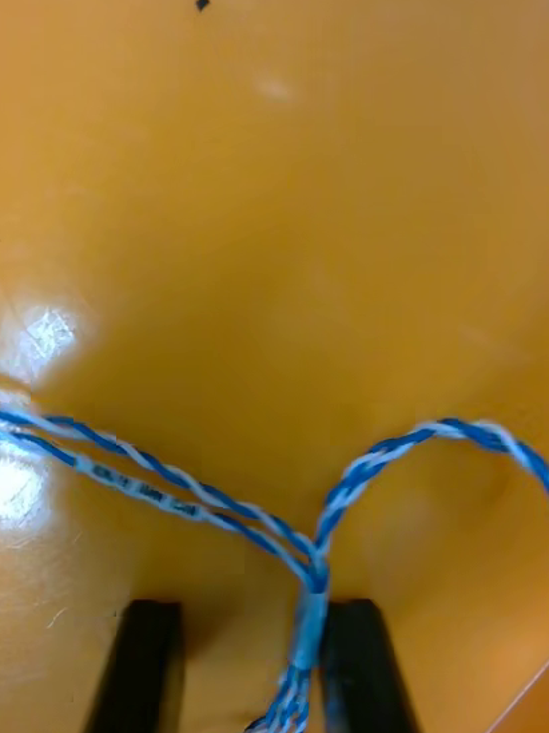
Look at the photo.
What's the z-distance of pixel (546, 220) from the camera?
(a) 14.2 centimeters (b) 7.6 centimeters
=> b
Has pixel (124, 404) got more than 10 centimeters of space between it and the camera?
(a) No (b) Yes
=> a
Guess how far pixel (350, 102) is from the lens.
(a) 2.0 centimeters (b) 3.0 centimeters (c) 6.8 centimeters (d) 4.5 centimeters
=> c
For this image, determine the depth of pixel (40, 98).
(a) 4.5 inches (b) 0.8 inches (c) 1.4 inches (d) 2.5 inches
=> d
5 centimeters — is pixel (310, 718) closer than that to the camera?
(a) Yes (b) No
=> b
